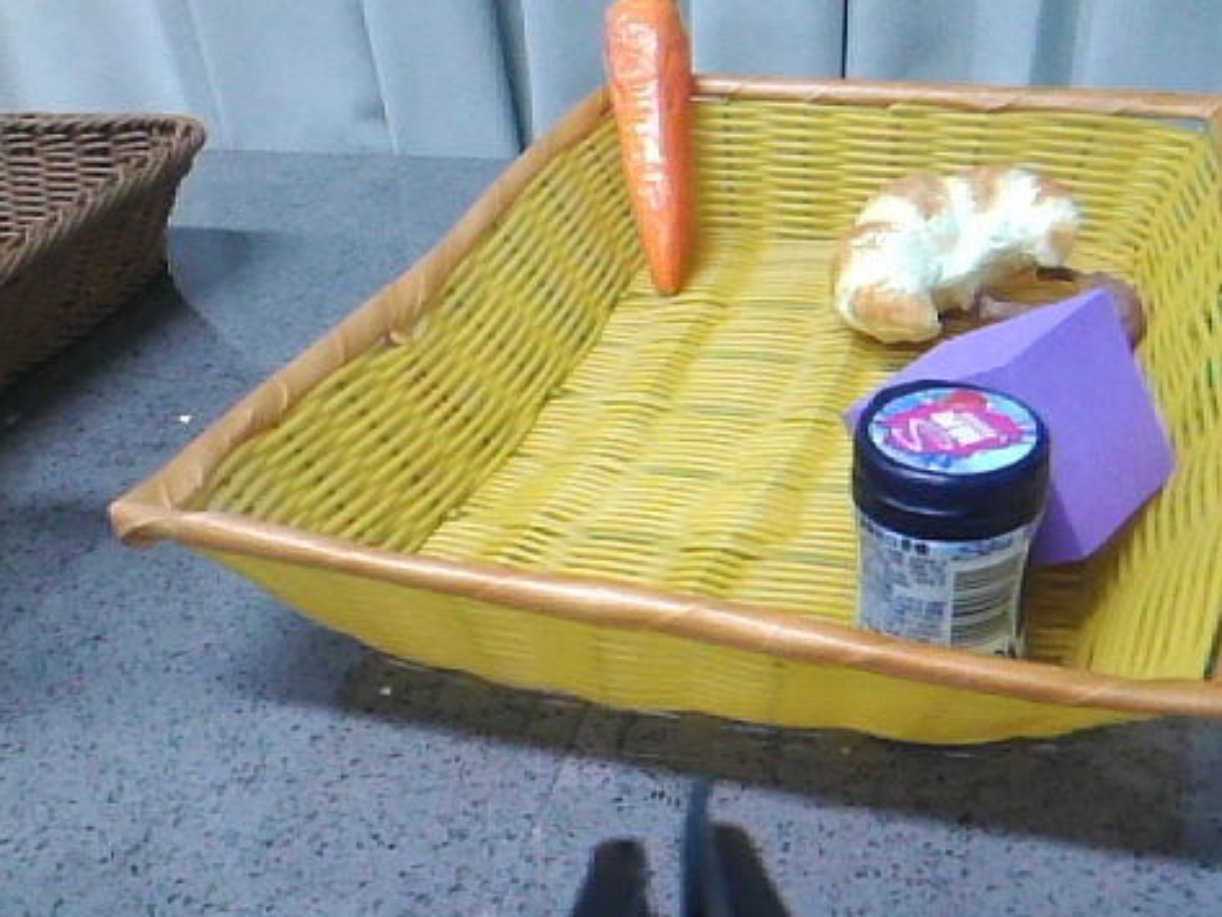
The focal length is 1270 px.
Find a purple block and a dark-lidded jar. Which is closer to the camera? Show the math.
Purple block: at (1063, 357), depth ≈ 35.6 cm
Dark-lidded jar: at (949, 453), depth ≈ 30.7 cm
Compare the depths: 30.7 < 35.6
Answer: dark-lidded jar
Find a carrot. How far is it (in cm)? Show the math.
Pixel: (649, 60)
Edge pixels: (621, 144), (688, 144)
Size in the image = 688 - 621 = 67 px
True size ≈ 3.0 cm
Depth = focal length × true size / size in the image = 1270 × 3.0 / 67 = 56.9 cm
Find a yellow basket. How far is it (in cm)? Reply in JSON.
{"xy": [541, 473], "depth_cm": 46.1}
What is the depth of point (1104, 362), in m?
0.363
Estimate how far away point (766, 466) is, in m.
0.459
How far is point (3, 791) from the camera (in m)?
0.355
